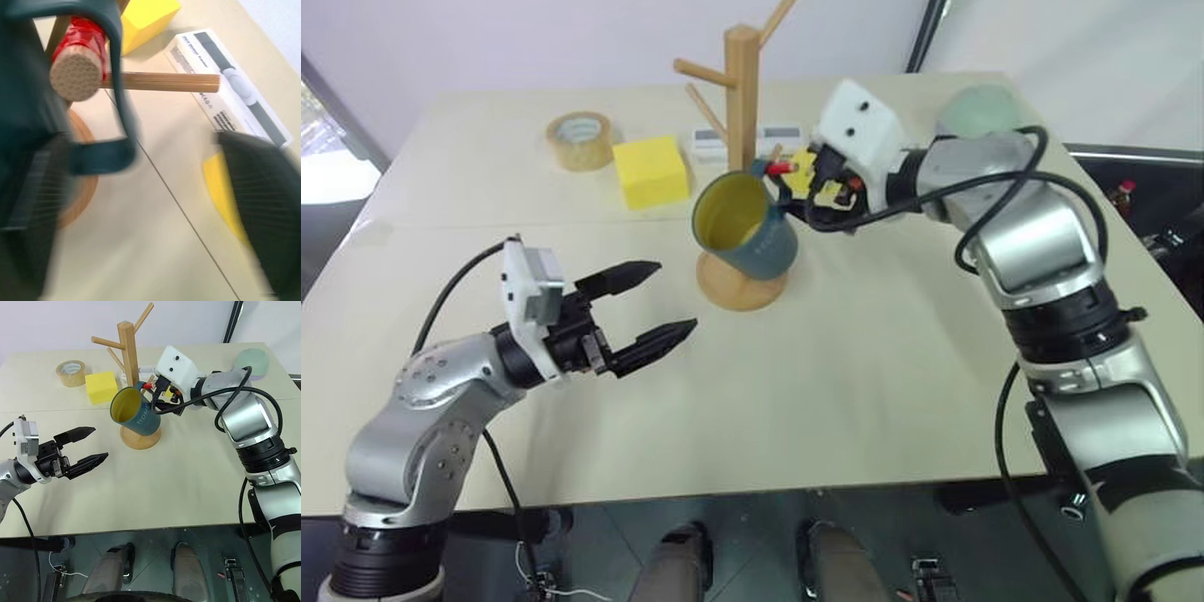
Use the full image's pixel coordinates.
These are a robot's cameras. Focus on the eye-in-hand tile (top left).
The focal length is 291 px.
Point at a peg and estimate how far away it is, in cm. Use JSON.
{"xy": [76, 76], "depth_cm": 6.4}
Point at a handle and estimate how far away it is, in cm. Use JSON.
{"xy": [102, 22], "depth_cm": 7.1}
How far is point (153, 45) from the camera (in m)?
0.41
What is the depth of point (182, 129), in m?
0.34
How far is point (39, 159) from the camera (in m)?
0.08
